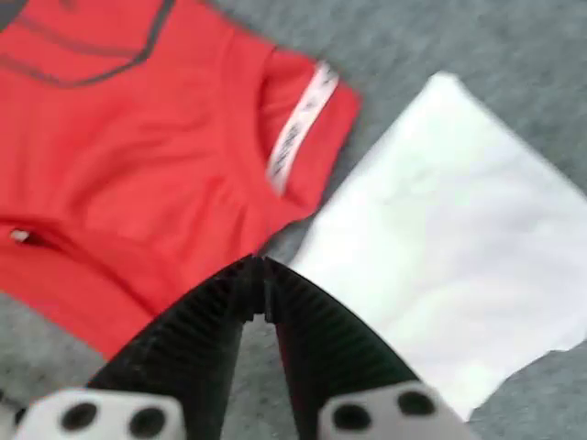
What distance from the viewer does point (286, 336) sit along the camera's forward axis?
10.4 centimetres

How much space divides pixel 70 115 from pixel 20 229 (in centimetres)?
6.6

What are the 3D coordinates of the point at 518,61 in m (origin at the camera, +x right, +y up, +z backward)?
(0.118, 0.078, -0.214)

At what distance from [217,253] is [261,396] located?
0.363 ft

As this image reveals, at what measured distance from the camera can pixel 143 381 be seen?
0.082 meters

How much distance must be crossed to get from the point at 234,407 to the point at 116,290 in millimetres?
112

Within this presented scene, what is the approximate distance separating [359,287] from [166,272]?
0.353 feet

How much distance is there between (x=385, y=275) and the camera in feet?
0.756

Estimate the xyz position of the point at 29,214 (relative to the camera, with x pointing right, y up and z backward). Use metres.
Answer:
(-0.132, 0.000, -0.214)

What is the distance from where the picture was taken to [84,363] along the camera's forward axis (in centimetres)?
25.1

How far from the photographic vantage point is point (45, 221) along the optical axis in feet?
0.707

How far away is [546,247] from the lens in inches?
9.11

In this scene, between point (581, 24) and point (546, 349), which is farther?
point (546, 349)

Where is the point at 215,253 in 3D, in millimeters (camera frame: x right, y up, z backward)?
(-39, -21, -225)

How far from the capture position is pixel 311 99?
0.654 ft

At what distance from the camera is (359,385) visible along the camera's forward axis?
83mm

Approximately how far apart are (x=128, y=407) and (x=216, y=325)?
3.1 cm

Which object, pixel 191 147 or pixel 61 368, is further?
pixel 61 368

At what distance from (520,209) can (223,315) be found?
187 millimetres

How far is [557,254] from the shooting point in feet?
0.762

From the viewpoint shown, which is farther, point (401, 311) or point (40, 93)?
point (401, 311)
